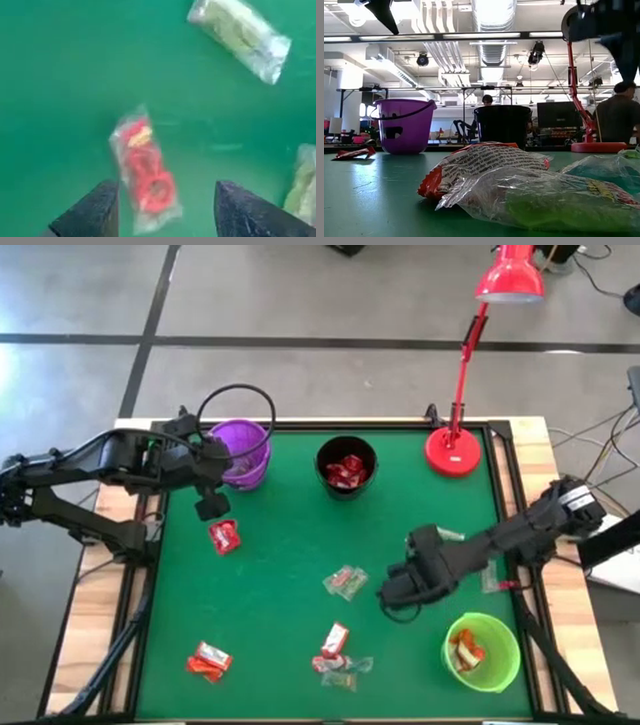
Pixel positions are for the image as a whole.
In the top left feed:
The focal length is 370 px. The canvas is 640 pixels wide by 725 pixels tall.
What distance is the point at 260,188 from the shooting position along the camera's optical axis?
258 millimetres

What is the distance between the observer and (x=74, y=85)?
218 millimetres

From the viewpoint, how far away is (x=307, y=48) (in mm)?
268

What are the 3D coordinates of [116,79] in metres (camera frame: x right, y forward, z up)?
(-0.025, 0.225, 0.023)

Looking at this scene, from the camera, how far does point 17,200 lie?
208 millimetres

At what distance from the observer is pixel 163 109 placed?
9.25 inches

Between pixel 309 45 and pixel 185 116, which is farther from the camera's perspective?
pixel 309 45

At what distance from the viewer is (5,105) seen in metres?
0.206

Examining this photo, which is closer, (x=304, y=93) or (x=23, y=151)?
(x=23, y=151)

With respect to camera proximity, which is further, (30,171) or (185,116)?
(185,116)

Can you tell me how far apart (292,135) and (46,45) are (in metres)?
0.175

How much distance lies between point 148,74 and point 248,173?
0.096m

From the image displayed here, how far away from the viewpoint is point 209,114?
0.245 m

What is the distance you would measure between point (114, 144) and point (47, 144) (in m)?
0.039

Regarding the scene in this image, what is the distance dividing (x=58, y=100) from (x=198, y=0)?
107 mm

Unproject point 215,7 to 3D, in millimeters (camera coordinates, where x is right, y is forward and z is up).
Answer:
(36, 238, 69)

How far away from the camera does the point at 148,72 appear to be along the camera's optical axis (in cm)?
23.2
